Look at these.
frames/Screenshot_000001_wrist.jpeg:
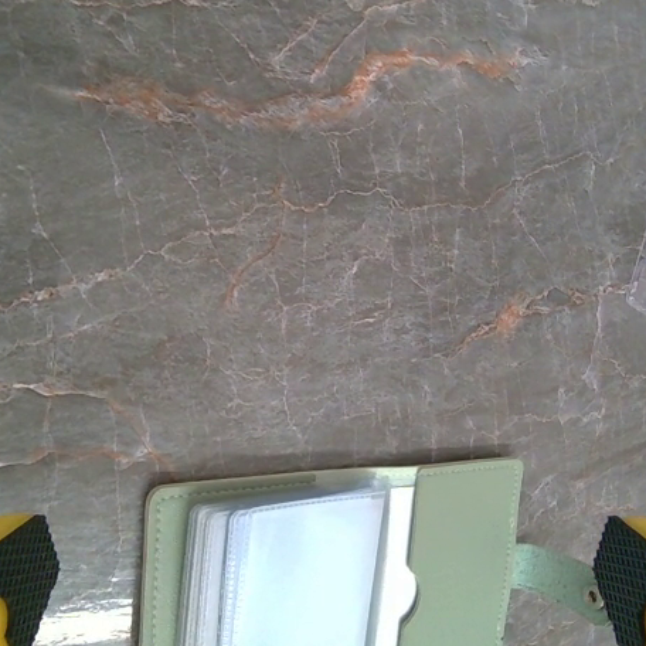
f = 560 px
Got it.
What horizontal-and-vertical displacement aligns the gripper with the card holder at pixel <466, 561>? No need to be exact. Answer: 59 mm to the right; 113 mm down
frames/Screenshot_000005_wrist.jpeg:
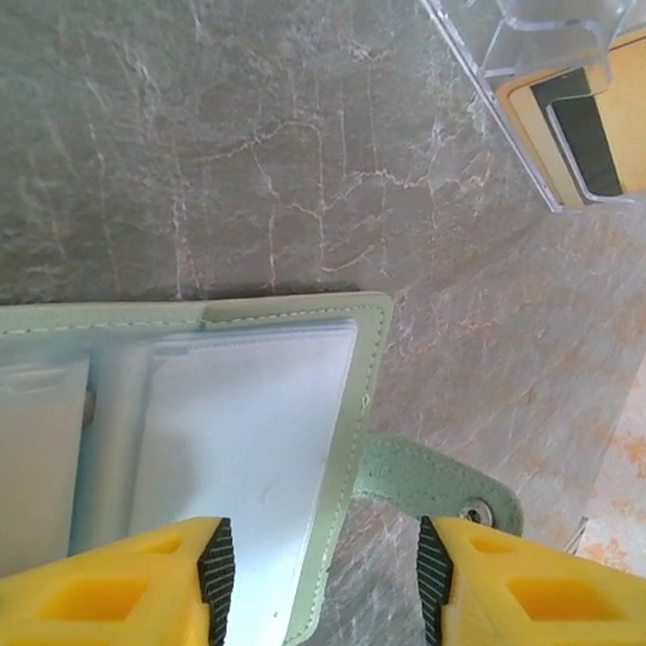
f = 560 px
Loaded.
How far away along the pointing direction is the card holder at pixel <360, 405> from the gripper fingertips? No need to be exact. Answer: 54 mm
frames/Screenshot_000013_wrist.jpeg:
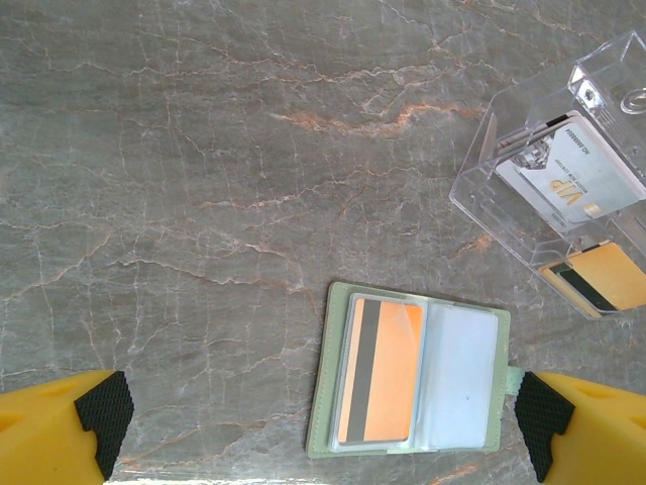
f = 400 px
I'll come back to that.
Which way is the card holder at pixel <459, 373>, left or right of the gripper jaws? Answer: Right
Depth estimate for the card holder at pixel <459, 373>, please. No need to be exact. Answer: 278 mm
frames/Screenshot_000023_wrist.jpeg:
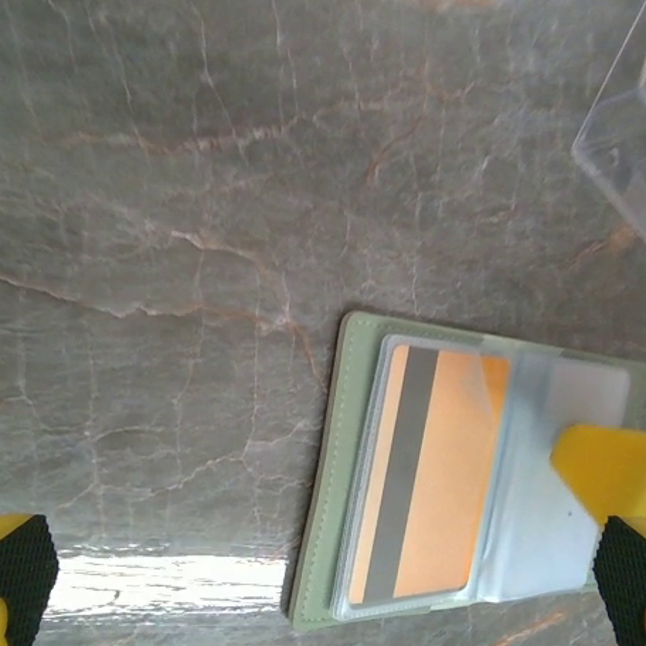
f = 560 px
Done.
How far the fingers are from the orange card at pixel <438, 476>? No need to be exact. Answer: 108 mm
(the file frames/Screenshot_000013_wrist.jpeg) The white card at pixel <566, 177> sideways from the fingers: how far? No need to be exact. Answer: 167 mm to the right
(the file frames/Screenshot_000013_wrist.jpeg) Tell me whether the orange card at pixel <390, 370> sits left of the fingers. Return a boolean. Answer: False
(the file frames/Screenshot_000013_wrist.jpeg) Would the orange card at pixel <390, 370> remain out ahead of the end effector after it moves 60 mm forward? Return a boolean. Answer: True
